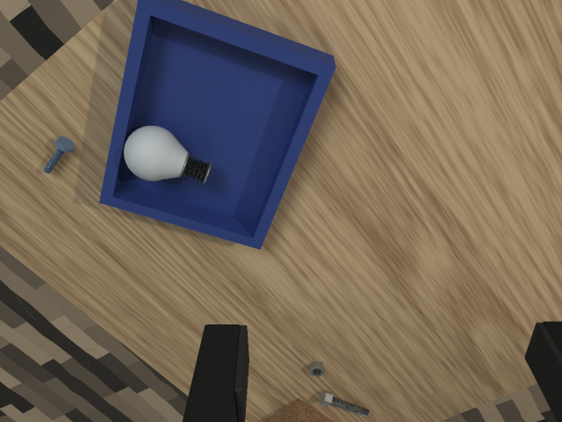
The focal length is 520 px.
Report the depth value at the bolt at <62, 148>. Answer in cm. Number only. 34.8
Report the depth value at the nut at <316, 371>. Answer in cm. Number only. 47.7
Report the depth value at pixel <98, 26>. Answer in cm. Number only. 31.7
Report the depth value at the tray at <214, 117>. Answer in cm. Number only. 34.4
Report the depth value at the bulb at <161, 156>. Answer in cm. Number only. 32.4
